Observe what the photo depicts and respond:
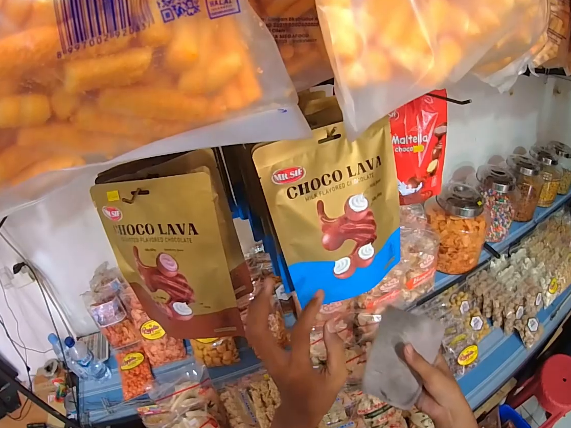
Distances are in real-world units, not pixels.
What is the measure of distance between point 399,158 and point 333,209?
0.248m

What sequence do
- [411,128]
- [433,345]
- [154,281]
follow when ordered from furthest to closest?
[411,128]
[433,345]
[154,281]

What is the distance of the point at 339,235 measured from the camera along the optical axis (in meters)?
0.370

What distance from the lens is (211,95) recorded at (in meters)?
0.112

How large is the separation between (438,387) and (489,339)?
80.6 centimetres

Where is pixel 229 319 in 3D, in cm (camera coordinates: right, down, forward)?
(-7.2, 13.4, 38.1)

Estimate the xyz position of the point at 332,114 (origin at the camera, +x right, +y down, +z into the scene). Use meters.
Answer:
(0.062, -0.134, 0.403)

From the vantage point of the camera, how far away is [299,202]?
1.139 feet

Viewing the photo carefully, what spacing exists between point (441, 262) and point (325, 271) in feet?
2.878

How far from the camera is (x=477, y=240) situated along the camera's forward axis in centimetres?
101.5

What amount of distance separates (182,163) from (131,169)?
65 mm

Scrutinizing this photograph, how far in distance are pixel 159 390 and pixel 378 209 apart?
739mm

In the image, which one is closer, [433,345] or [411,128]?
[433,345]

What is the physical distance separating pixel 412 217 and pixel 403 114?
1.901 ft

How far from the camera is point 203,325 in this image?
1.252 feet

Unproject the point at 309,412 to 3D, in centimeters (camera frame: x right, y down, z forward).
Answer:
(2.8, 23.1, 31.4)

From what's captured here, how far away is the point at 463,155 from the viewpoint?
4.619 feet

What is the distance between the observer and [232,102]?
4.98 inches

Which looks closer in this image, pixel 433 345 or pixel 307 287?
pixel 307 287

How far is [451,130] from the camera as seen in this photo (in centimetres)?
129.0

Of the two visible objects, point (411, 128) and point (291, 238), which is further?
point (411, 128)

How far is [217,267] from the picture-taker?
1.108 feet

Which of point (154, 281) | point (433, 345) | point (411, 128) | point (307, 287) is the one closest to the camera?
point (154, 281)
